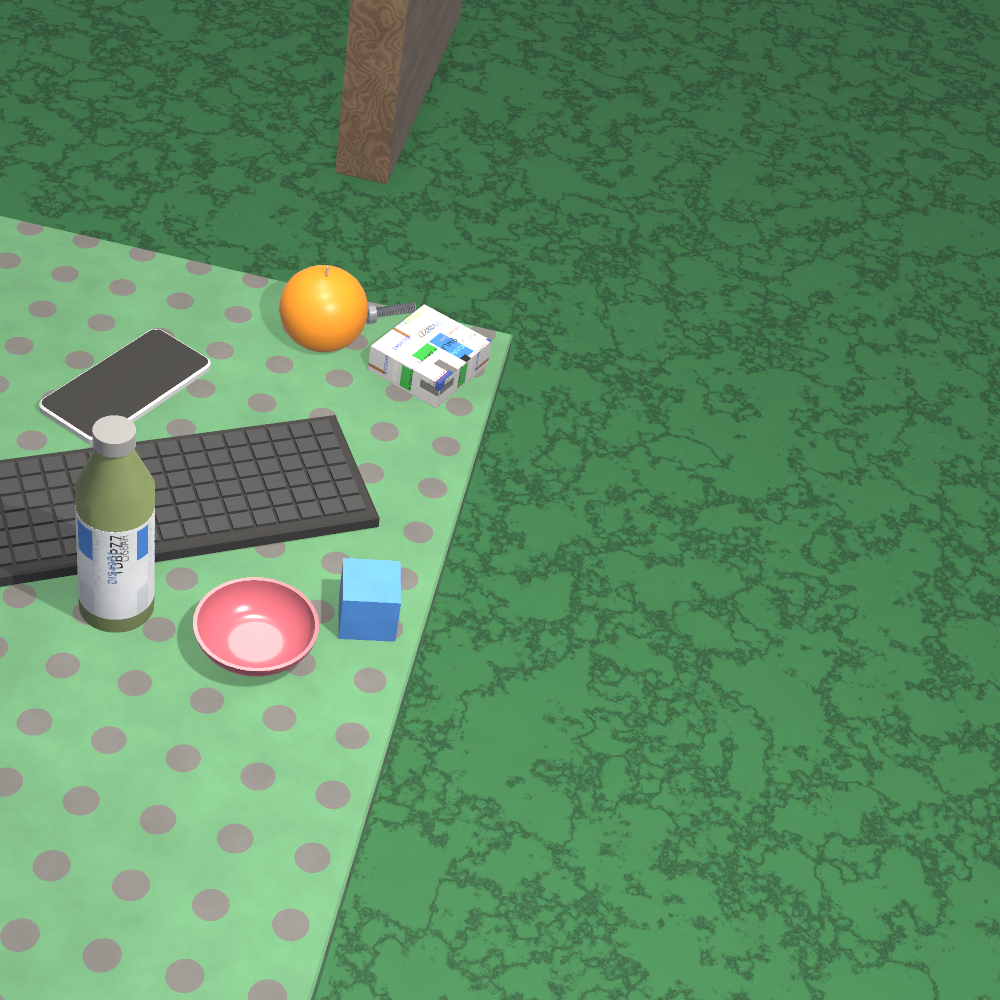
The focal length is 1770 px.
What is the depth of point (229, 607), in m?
1.37
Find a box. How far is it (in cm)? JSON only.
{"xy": [429, 355], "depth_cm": 159.0}
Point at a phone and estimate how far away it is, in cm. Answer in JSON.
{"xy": [125, 383], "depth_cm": 153.9}
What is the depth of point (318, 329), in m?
1.57
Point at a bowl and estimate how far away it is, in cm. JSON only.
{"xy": [255, 626], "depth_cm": 136.7}
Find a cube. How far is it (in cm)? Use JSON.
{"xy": [369, 599], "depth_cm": 134.9}
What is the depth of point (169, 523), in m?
1.42
